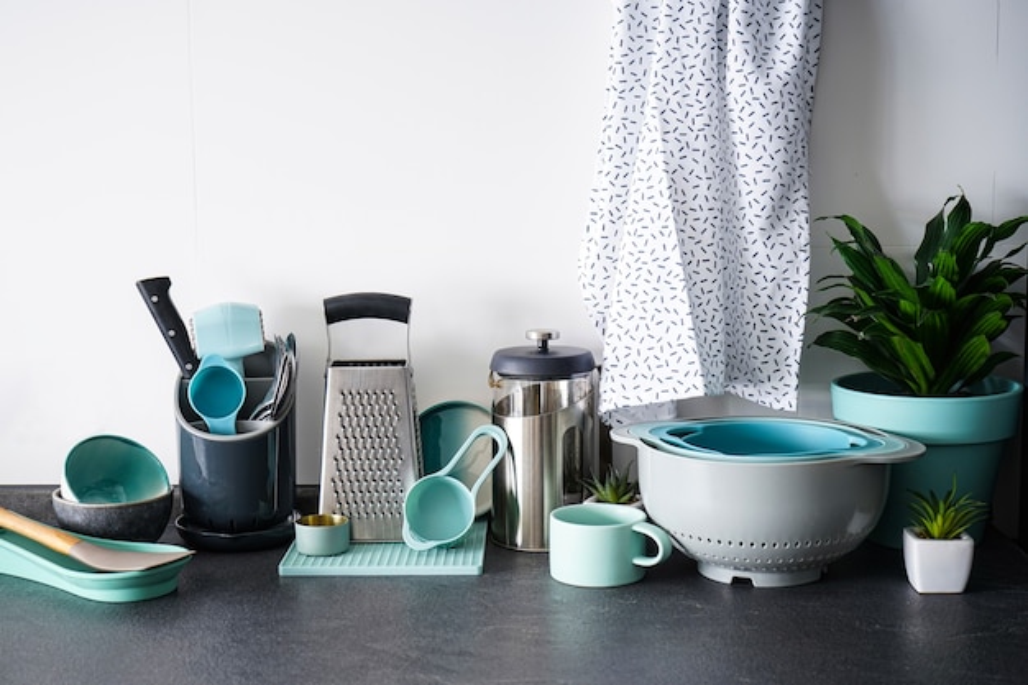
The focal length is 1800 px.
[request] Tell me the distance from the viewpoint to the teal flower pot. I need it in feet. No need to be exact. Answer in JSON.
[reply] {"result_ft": 6}
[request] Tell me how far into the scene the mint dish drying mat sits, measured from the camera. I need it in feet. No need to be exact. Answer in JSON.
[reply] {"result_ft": 6}
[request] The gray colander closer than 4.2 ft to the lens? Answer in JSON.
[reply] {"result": false}
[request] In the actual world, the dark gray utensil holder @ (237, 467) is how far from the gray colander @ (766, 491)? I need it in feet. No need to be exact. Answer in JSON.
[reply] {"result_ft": 2}
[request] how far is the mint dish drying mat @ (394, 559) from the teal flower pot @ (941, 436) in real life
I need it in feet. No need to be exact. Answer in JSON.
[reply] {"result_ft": 2}
